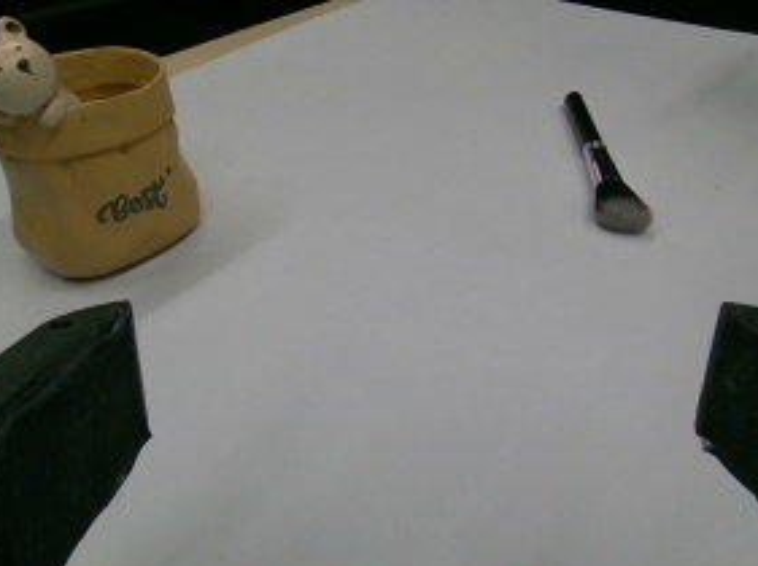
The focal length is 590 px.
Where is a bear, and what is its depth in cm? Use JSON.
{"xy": [12, 66], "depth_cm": 20.0}
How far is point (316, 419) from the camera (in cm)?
20.6
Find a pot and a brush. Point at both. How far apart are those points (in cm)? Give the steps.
Pot: pixel (98, 163), depth ≈ 23.6 cm
Brush: pixel (602, 163), depth ≈ 31.6 cm
Gap across the image ≈ 23.5 cm
Depth gap = 31.6 − 23.6 = 8.0 cm
Distance = √(gap across the image² + depth gap²) = √(23.5² + 8.0²) = 24.8 cm
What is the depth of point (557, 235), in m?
0.29
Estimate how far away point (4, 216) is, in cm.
30.3
